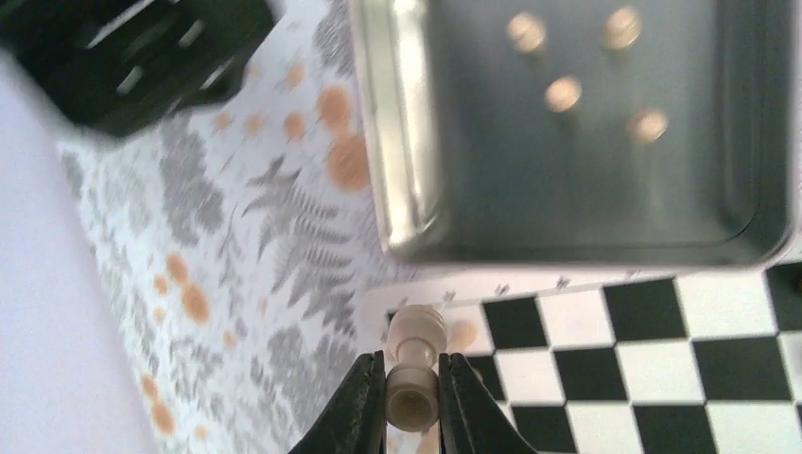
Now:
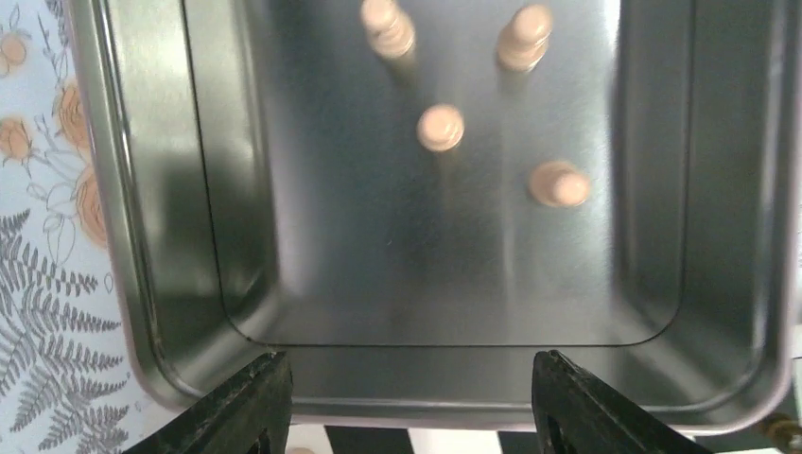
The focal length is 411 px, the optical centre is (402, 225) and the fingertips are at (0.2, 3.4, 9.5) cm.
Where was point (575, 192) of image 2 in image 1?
[652, 127]
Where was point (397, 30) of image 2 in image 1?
[530, 35]
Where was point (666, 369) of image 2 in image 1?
[735, 248]
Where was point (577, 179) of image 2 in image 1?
[654, 118]
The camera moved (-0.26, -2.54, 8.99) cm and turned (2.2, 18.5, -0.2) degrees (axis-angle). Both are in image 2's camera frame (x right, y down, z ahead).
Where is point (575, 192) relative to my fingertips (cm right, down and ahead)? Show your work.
In image 1: (652, 127)
Lens distortion: small
Corrected for the turn = (652, 127) rotated by (-2.2, -18.5, 0.2) degrees = (495, 155)
Shift in x = 495 − 575 = -80 px
Pixels from centre = 495 − 402 = 93 px
Depth = (focal length × move right − pixels from centre × move ahead) ÷ shift = (411 × (-0.26) − 93 × 8.99) ÷ (-80) = (-106.86 − 836.07) ÷ (-80) = -942.93 ÷ (-80) = 11.8 cm
Right of the camera = (x − centre x) × depth ÷ focal length = (575 − 402) × 11.8 ÷ 411 = 5.0 cm
Down from the camera = (y − centre y) × depth ÷ focal length = (192 − 225) × 11.8 ÷ 411 = -0.9 cm
From the fingertips = (right, down, depth) − fingertips = (5.0, -0.9, 11.8) − (0.2, 3.4, 9.5) = (4.8, -4.3, 2.3) cm
Is that point where the fingertips would close? no
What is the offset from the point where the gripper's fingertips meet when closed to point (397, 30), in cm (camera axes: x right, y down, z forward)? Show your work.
In image 1: (530, 35)
Lens distortion: small
Corrected for the turn = (530, 35) rotated by (-2.2, -18.5, 0.2) degrees = (393, 62)
Shift in y = 62 − 30 = 32 px
Pixels from centre = 62 − 225 = -163 px
Depth = (focal length × move down − pixels from centre × move ahead) ÷ shift = (411 × (-2.54) − (-163) × 8.99) ÷ 32 = (-1043.94 − (-1465.37)) ÷ 32 = 421.43 ÷ 32 = 13.2 cm
Right of the camera = (x − centre x) × depth ÷ focal length = (397 − 402) × 13.2 ÷ 411 = -0.2 cm
Down from the camera = (y − centre y) × depth ÷ focal length = (30 − 225) × 13.2 ÷ 411 = -6.3 cm
From the fingertips = (right, down, depth) − fingertips = (-0.2, -6.3, 13.2) − (0.2, 3.4, 9.5) = (-0.4, -9.7, 3.7) cm
Is that point where the fingertips would close? no
